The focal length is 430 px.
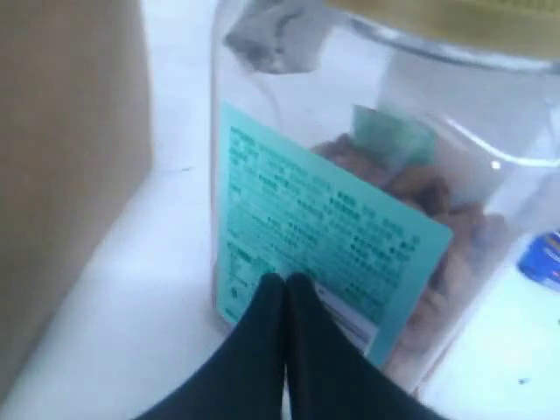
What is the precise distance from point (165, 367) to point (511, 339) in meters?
0.142

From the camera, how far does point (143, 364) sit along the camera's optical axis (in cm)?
16.3

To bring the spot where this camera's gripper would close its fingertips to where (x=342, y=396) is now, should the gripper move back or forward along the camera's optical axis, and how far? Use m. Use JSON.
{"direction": "back", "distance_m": 0.055}

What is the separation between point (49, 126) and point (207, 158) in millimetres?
127

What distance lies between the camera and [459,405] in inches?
6.32

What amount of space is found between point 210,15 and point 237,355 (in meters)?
0.417

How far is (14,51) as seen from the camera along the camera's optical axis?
0.373 feet

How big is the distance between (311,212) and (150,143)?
16.6 centimetres

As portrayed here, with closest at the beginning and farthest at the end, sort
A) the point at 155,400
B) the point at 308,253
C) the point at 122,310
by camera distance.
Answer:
the point at 308,253, the point at 155,400, the point at 122,310

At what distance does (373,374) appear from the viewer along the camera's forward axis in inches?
2.81

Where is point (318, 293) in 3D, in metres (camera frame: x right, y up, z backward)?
(0.010, -0.027, -0.111)

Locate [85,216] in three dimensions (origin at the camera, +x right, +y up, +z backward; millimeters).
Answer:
(-81, -11, -181)

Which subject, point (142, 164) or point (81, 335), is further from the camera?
point (142, 164)

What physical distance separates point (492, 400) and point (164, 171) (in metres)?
0.192

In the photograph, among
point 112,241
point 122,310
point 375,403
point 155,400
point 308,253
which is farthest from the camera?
point 112,241

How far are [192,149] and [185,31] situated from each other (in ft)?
0.595

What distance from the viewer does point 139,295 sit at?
0.609 ft

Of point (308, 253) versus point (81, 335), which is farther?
point (81, 335)

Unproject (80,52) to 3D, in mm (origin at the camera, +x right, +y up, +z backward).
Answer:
(-67, 46, -146)

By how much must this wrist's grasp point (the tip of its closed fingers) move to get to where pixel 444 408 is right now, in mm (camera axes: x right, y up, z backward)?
(59, -48, -40)

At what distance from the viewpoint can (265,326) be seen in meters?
0.087

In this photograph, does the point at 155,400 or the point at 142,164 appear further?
the point at 142,164

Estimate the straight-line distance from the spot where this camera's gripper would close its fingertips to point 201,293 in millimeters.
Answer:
78

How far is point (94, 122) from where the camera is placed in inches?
6.62

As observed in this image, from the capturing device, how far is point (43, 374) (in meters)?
0.157

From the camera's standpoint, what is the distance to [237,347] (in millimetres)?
80

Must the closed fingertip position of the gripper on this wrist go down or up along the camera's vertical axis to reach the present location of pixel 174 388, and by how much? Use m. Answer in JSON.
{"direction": "down", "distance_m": 0.040}
